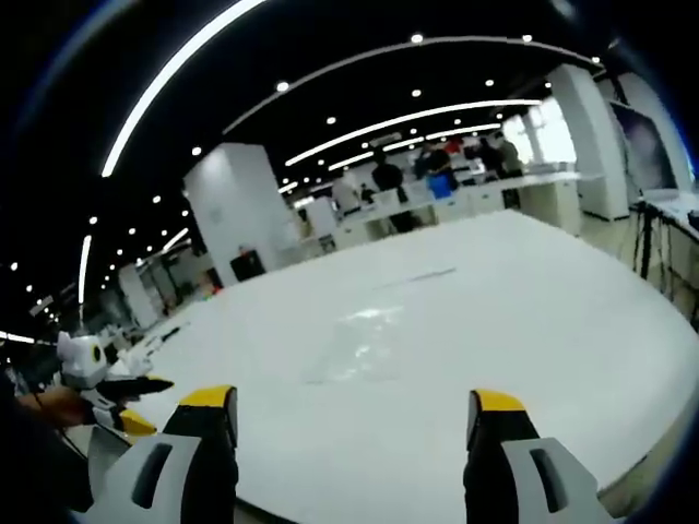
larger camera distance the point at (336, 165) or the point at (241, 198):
point at (336, 165)
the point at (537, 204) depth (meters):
2.18
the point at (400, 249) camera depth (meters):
0.93
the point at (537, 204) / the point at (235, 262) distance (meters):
3.87
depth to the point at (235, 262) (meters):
2.43
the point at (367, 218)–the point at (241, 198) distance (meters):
1.45
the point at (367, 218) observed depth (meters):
2.43
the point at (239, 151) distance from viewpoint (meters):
2.36
